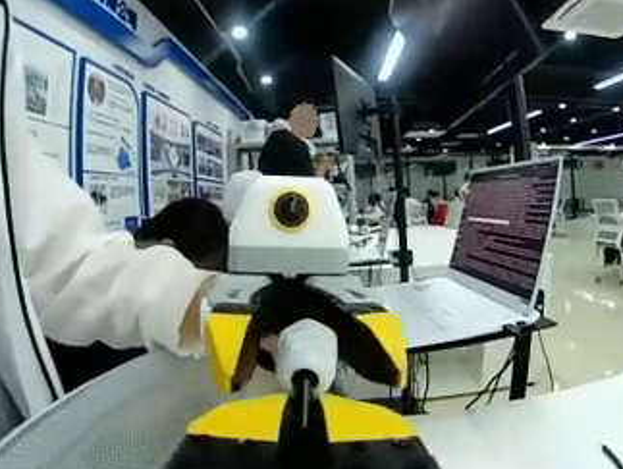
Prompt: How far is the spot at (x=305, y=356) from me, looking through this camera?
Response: 13 cm

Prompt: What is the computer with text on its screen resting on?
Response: A table

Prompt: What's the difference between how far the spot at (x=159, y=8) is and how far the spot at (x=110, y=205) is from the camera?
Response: 62 cm

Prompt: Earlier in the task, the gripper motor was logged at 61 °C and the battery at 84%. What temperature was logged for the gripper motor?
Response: 61 °C

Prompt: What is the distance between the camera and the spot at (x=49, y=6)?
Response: 149 cm

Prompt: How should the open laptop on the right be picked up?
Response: By its base, not the screen

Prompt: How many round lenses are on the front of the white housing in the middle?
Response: There is one round lens.

